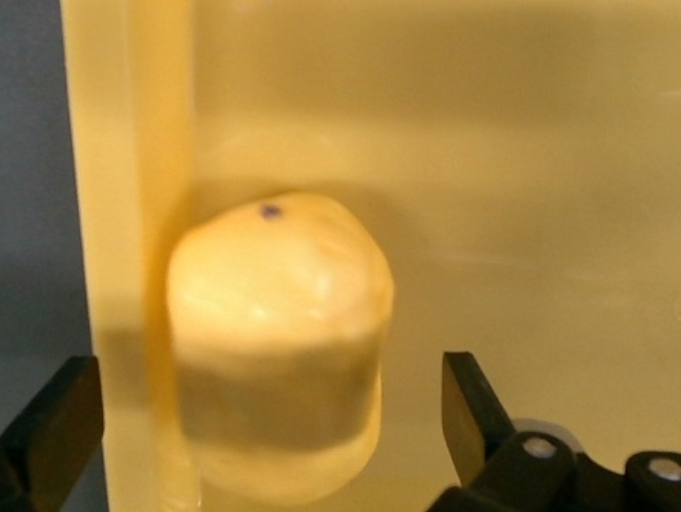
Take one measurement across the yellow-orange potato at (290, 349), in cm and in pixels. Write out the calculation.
True size ≈ 5.3 cm
Edge pixels: (171, 349), (381, 349)
Size in the image = 381 - 171 = 210 px
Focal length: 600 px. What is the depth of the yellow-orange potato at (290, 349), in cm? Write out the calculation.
Depth = focal length · true size / size in the image = 600 · 5.3 / 210 = 15.1 cm
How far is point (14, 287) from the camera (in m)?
0.186
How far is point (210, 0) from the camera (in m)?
0.152
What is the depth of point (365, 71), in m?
0.163
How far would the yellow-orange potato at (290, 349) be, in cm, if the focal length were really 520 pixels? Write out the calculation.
Depth = focal length · true size / size in the image = 520 · 5.3 / 210 = 13.1 cm
